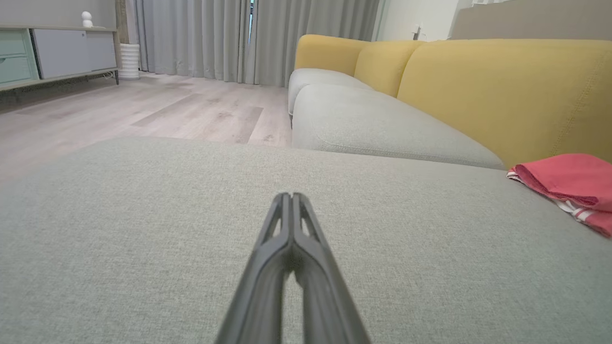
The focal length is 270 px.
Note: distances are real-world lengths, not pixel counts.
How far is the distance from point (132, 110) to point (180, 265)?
2.015 meters

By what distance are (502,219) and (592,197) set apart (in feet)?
0.475

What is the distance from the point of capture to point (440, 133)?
32.67 inches

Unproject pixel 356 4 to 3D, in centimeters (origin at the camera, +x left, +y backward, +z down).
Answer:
(-59.8, -331.5, -201.8)

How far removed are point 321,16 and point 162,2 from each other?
1.932 m

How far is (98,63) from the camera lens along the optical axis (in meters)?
2.197

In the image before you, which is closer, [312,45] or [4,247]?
[4,247]

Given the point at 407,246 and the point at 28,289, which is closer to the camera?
the point at 28,289

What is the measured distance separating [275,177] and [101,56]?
107.22 inches

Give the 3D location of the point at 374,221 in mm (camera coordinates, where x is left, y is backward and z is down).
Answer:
(-75, -302, 54)

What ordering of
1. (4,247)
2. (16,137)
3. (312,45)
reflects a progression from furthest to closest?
(312,45) → (16,137) → (4,247)

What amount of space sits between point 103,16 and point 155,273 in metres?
3.506

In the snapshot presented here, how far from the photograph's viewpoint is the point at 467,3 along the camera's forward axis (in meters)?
1.695

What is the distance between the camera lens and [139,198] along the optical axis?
28.4 cm

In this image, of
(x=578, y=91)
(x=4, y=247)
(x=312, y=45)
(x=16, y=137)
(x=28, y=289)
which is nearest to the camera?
(x=28, y=289)

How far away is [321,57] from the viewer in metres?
2.715

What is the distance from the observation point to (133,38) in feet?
10.823

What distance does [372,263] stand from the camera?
0.246 metres

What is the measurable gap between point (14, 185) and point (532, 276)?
1.872 ft

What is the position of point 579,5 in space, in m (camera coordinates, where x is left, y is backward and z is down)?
(-0.962, -0.956, -0.587)

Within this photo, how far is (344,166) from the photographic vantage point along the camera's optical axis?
43.4 cm

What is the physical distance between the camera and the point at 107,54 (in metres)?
2.303

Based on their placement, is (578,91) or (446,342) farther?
(578,91)
